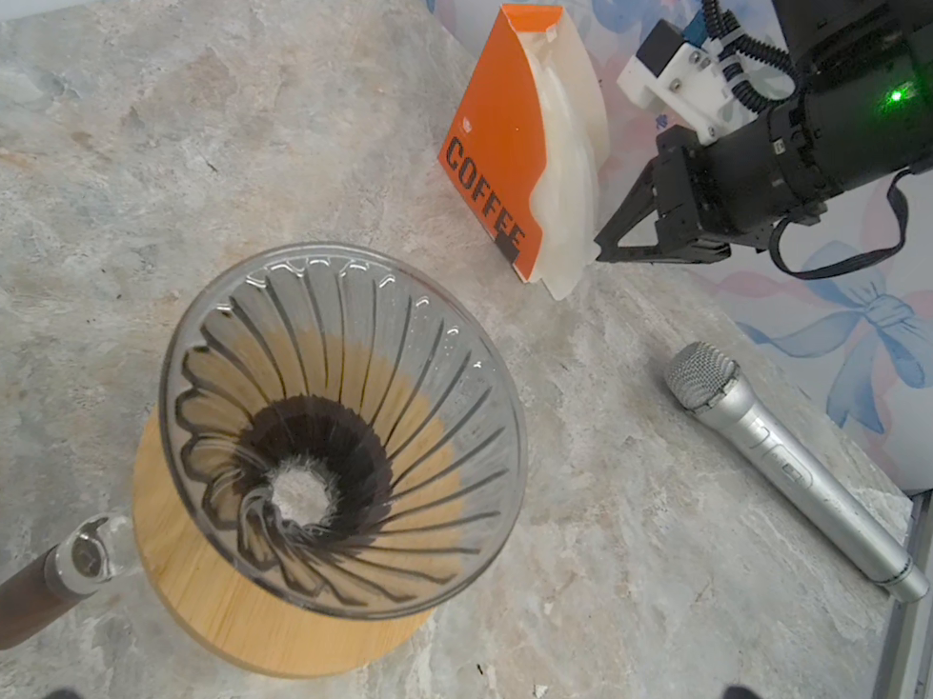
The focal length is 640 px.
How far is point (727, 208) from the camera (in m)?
0.380
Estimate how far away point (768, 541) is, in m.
0.464
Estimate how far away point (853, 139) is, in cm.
32.4
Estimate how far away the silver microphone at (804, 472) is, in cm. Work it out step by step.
Actual size ≈ 23.9 cm
Endpoints: (676, 353), (929, 589)
Apparent size = √((929 − 676)² + (589 − 353)²) = 346 px
Depth = focal length × actual size / apparent size = 640 × 23.9 / 346 = 44.2 cm
